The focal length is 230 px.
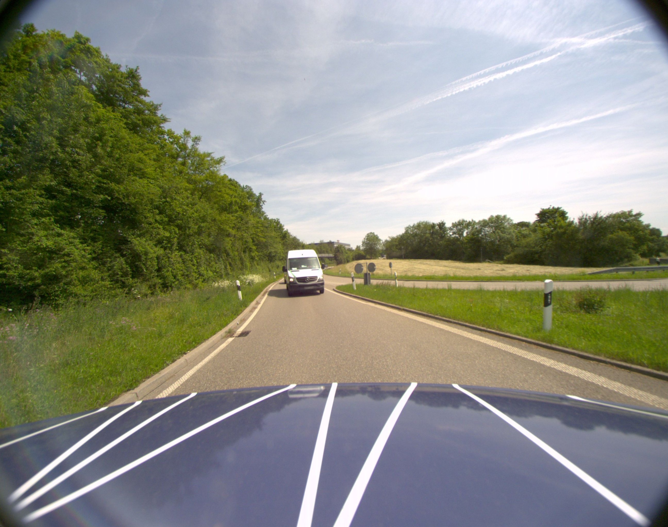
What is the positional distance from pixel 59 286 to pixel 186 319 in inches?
254

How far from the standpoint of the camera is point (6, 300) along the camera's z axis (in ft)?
26.1

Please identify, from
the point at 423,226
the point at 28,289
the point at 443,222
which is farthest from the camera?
the point at 423,226

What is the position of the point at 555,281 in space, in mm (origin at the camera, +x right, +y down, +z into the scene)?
(14995, 1034, 15986)

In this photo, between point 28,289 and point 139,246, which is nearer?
point 28,289

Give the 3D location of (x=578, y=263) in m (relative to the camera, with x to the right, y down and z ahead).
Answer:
(34.83, -0.37, 33.62)

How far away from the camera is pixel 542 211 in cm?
5514

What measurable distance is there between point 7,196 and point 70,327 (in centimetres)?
799

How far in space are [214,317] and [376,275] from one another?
20.8m

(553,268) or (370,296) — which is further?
(553,268)

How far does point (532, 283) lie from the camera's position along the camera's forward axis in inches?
628

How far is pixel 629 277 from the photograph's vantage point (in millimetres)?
16655

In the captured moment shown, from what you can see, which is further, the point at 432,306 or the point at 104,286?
the point at 104,286

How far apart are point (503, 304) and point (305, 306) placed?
23.3 ft

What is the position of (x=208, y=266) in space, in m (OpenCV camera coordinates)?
(-10.61, 0.00, 19.55)

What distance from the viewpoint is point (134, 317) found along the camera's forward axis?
7.09 meters

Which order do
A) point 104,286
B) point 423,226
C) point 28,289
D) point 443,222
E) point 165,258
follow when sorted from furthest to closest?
point 423,226 → point 443,222 → point 165,258 → point 104,286 → point 28,289

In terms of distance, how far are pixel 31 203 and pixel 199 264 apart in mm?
10201

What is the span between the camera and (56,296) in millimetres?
8564

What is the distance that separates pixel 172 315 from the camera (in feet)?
23.2

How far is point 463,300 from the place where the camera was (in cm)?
949

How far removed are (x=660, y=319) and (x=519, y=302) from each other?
3.21 m

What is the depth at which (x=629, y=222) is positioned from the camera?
44811 millimetres
